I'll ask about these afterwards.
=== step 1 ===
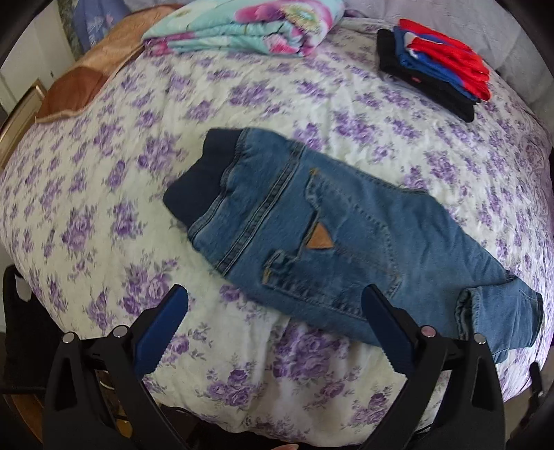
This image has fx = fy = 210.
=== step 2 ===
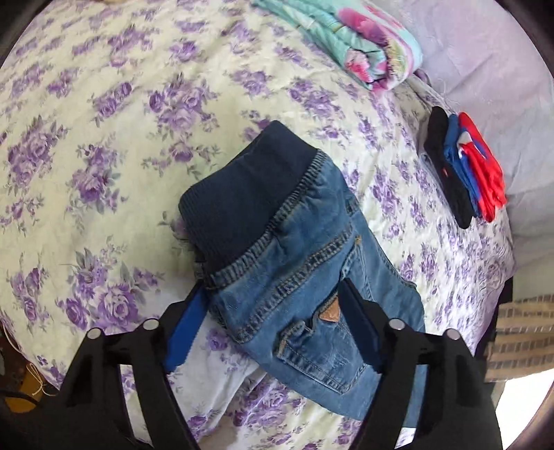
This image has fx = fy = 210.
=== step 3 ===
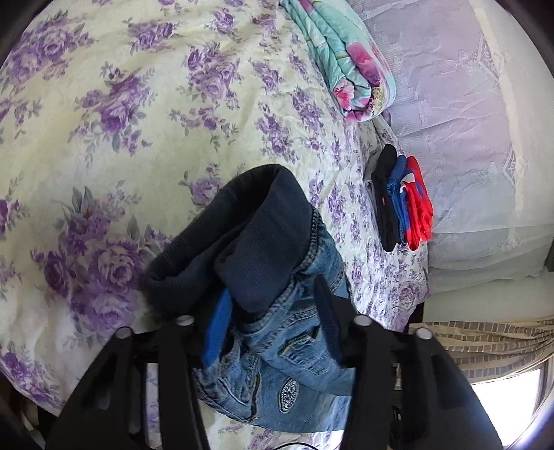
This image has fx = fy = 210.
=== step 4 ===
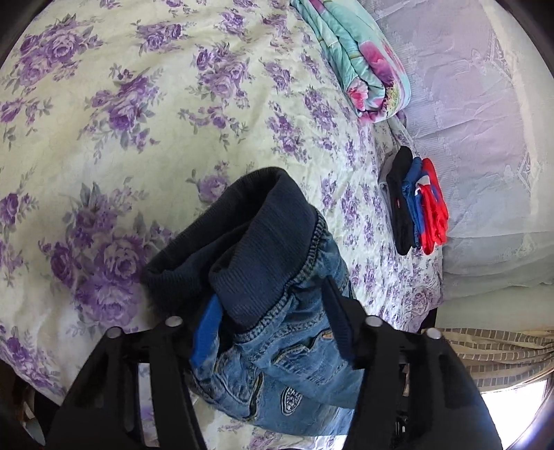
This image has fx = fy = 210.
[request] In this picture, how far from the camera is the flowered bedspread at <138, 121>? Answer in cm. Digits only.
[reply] 9.3
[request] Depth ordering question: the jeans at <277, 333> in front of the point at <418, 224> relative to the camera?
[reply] yep
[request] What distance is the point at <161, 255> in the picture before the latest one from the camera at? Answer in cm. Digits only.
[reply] 10.1
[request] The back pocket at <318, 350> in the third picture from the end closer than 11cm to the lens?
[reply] nope
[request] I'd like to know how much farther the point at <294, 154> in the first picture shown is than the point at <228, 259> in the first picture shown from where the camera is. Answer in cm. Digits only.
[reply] 3.6
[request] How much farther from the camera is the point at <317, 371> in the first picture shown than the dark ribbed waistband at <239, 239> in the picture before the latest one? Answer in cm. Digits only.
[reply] 5.5
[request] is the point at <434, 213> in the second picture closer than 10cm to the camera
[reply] nope
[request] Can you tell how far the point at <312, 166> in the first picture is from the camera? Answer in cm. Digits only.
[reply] 18.9
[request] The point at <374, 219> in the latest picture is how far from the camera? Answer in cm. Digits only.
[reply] 41.2
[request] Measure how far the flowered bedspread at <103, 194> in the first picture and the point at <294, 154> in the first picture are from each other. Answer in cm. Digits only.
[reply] 23.7
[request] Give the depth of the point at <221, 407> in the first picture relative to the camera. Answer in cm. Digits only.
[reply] 13.9
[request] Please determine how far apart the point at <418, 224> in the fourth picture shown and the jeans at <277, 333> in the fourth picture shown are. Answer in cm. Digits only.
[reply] 52.3
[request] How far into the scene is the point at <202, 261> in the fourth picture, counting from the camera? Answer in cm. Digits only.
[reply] 9.8
